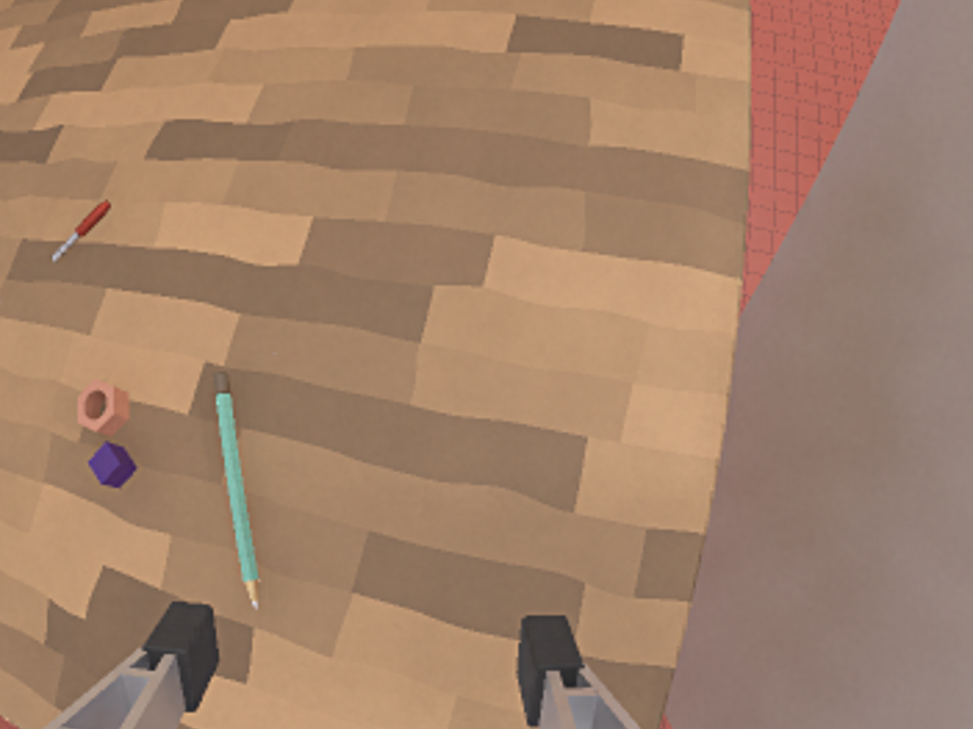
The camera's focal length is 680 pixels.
For alignment with the pencil at (237, 483), what lateral step should the arm take? Use a full sentence.
Answer:
I need to move sideways to line up with the pencil at (237, 483), and the move is 9.8 centimeters left.
My fingers vs the nut at (98, 400): how far apart, left to right? Use a full sentence.
Answer:
To line the gripper up with the nut at (98, 400), it needs to move 21.0 centimeters left.
Looking at the gripper, is the block at (112, 464) off to its left or its right? Use a full sentence.
Answer:
With respect to the fingers, the block at (112, 464) is located on the left.
how much do we shift the wrist sideways to center the fingers on the spot at pixel (54, 528)
Use a full sentence.
Answer:
In the left-right direction, the spot at pixel (54, 528) is displaced from the claw by 24.5 centimeters left.
Across and up/down, how far is the spot at pixel (187, 317) from where the TCP is pointing? Use a full sentence.
Answer:
To aim the arm at the spot at pixel (187, 317), jog it 14.6 centimeters left and 3.2 centimeters up.
Along the approach axis, how far is the nut at (98, 400) ahead of the jaws? Use a full sentence.
Answer:
The fingertips would draw level with the nut at (98, 400) after a forward move of 30.2 centimeters.
Is the tool tip left of the spot at pixel (303, 569)?
Answer:
No.
